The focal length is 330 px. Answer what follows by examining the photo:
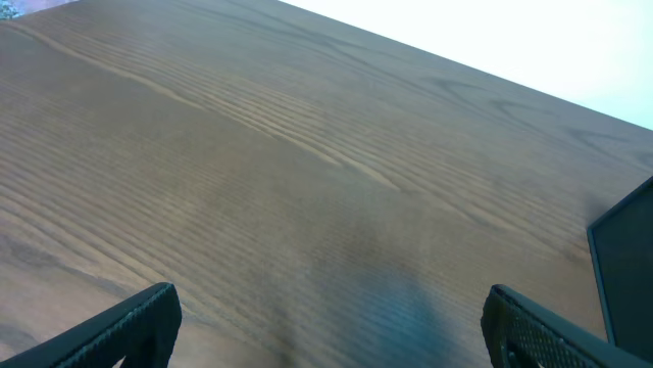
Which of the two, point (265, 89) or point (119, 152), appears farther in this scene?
point (265, 89)

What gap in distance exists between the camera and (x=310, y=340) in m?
0.213

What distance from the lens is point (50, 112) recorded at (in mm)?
313

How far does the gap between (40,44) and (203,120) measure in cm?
23.5

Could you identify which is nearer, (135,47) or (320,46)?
(135,47)

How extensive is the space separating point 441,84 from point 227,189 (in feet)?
1.193

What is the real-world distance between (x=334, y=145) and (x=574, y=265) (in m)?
0.251

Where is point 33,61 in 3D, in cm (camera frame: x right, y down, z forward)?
(-32.5, -13.5, 36.1)

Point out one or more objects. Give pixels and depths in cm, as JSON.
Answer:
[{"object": "container", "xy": [628, 267], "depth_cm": 26.0}]

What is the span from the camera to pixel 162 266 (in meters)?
0.230

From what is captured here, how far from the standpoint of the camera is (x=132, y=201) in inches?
10.28

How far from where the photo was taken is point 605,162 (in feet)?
1.394

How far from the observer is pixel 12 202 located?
24.3 cm

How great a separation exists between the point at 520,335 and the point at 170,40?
503 mm

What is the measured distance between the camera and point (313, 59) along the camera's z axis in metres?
0.474

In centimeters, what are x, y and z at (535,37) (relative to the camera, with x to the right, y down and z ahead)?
(31.9, -22.8, 50.7)

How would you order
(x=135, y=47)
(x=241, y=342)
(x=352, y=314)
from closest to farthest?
(x=241, y=342) < (x=352, y=314) < (x=135, y=47)

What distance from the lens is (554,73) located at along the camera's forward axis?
1.727 feet
